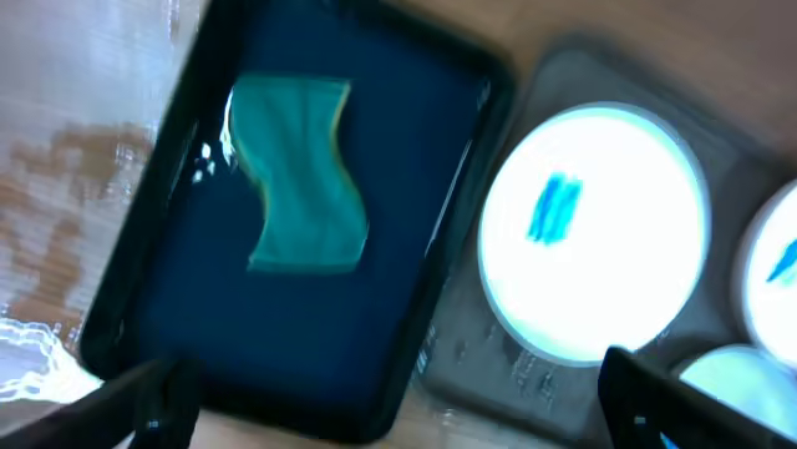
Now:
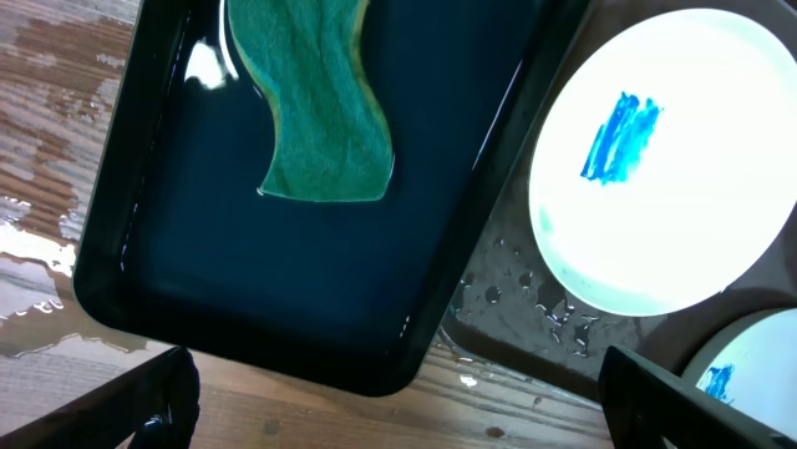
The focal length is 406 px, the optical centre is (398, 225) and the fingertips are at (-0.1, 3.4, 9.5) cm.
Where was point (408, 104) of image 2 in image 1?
[378, 183]
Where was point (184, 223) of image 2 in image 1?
[182, 292]
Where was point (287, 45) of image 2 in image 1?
[278, 139]
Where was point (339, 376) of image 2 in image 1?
[320, 426]
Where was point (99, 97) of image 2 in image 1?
[115, 184]
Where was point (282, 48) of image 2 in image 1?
[274, 141]
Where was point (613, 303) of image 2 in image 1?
[569, 353]
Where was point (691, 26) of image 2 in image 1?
[596, 118]
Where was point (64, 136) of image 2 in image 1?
[80, 216]
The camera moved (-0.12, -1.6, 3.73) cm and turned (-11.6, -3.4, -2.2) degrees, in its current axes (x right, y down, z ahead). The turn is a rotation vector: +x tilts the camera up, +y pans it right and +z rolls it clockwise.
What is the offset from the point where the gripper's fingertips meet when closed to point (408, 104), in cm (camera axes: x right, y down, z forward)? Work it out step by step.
In image 1: (378, 183)
Lens distortion: small
Without the rotation = (378, 183) rotated by (11.6, 3.4, 2.2) degrees = (405, 97)
Parallax in y = 97 - 104 = -7 px, too small to triangulate
Estimated depth: about 22.9 cm
Right of the camera = (x - centre x) * depth / focal length = (408 - 398) * 22.9 / 406 = 0.6 cm
Down from the camera = (y - centre y) * depth / focal length = (104 - 225) * 22.9 / 406 = -6.8 cm
Offset = (right, down, depth) - fingertips = (0.6, -6.8, 22.9) - (-0.1, 3.4, 9.5) = (0.7, -10.2, 13.4) cm
If I closed now, would that point be between the fingertips? no
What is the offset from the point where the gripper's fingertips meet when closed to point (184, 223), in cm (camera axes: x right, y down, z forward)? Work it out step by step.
In image 1: (182, 292)
Lens distortion: small
Without the rotation = (182, 292) rotated by (11.6, 3.4, 2.2) degrees = (213, 201)
Parallax in x = 213 - 184 = 29 px
Pixels from centre = 213 - 398 = -185 px
Depth = (focal length * move right - pixels from centre * move ahead) / parallax = (406 * (-0.12) - (-185) * 3.73) / 29 = (-48.72 - (-690.05)) / 29 = 641.33 / 29 = 22.1 cm
Right of the camera = (x - centre x) * depth / focal length = (184 - 398) * 22.1 / 406 = -11.6 cm
Down from the camera = (y - centre y) * depth / focal length = (223 - 225) * 22.1 / 406 = -0.1 cm
Offset = (right, down, depth) - fingertips = (-11.6, -0.1, 22.1) - (-0.1, 3.4, 9.5) = (-11.5, -3.5, 12.6) cm
If I closed now, would that point be between the fingertips? no
